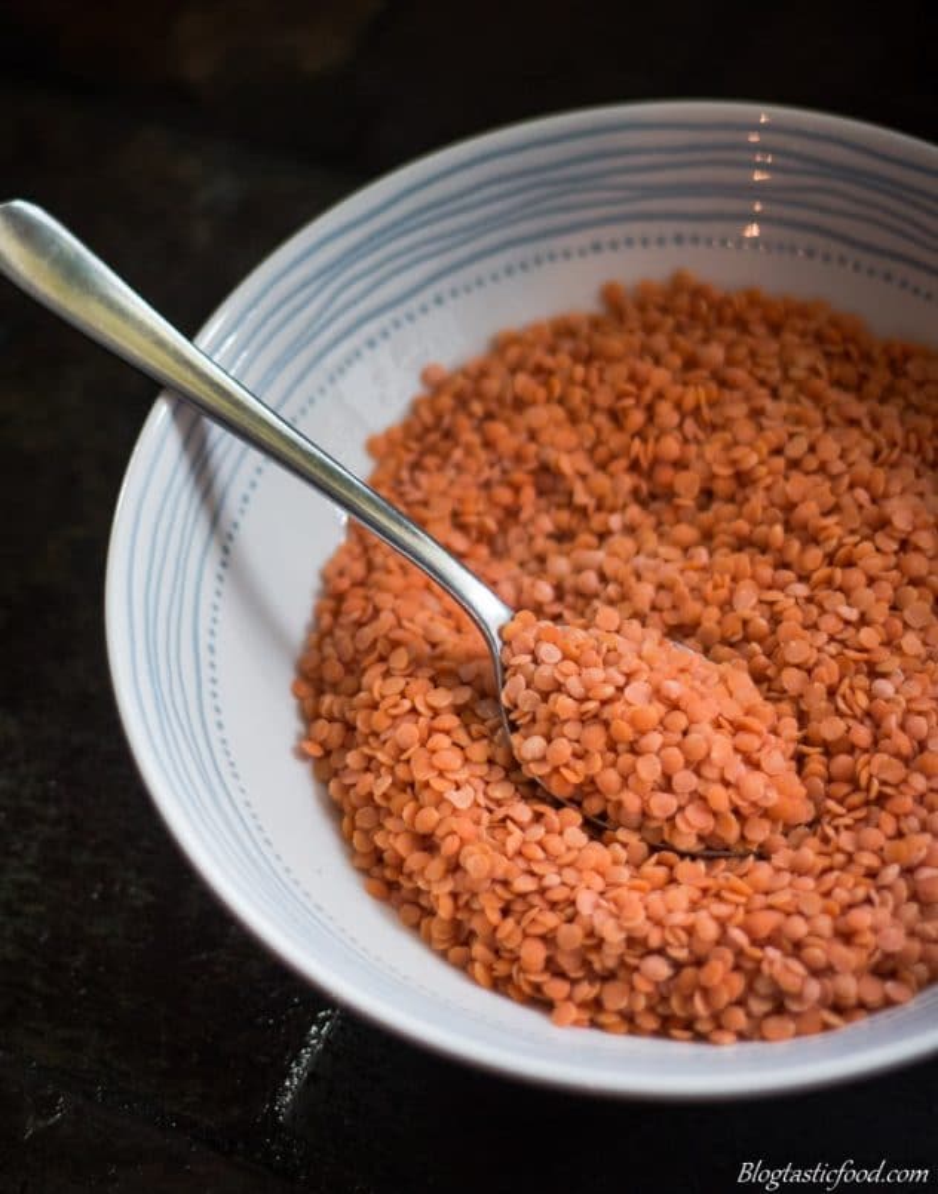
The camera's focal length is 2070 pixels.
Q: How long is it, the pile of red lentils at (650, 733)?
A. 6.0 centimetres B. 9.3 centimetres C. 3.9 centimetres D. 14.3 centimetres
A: A. 6.0 centimetres
